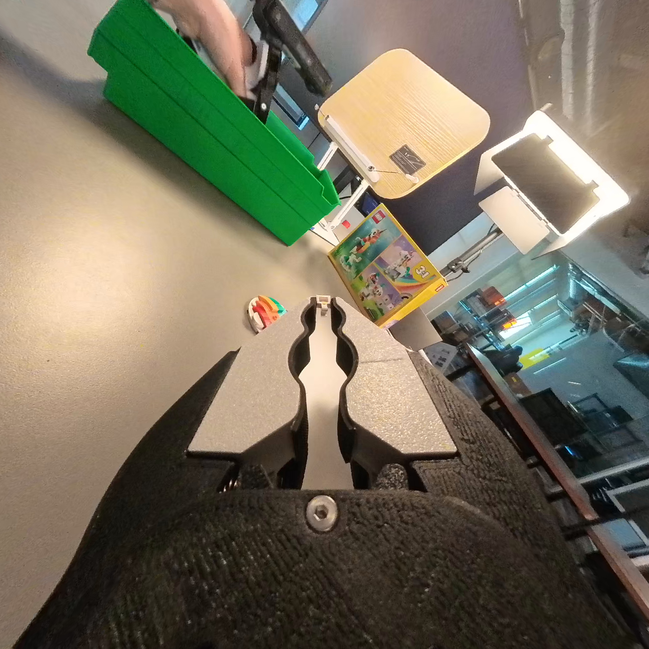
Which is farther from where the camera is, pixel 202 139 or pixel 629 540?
pixel 629 540

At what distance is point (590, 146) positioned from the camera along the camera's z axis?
0.424m

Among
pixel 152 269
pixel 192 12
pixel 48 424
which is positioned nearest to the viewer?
pixel 48 424

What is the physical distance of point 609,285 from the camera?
3.838 metres

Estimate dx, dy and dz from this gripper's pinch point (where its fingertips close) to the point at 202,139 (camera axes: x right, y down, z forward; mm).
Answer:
(-146, -208, 173)

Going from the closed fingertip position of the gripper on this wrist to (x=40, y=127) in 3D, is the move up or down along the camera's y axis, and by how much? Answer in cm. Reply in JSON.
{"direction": "up", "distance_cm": 13.7}

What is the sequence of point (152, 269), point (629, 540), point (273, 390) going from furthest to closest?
point (629, 540) → point (152, 269) → point (273, 390)

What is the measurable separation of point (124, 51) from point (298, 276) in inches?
11.22

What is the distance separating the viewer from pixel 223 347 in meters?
0.207

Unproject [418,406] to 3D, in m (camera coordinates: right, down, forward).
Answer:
(0.026, 0.023, 0.076)

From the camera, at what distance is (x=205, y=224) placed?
296mm

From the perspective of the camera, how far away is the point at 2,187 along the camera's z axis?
0.521ft

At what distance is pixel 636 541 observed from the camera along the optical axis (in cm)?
406.8

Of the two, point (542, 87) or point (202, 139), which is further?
point (542, 87)

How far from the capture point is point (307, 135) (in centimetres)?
270.9

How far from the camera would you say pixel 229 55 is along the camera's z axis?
0.325 m

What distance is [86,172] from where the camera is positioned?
8.44 inches

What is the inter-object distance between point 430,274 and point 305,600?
0.444m

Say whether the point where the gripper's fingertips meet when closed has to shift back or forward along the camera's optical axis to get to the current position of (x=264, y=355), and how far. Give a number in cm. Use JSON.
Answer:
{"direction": "back", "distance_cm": 5.9}

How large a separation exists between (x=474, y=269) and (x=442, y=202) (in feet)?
11.675

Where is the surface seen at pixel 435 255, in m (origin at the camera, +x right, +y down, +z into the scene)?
(1.981, -1.227, 4.858)

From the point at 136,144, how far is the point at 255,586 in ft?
1.284

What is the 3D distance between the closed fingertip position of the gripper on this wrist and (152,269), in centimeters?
14.0

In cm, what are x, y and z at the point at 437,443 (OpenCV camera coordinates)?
(2.7, 2.9, 6.6)

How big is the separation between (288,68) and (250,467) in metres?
1.598

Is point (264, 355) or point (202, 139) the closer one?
point (264, 355)

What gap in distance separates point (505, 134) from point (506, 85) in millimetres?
266
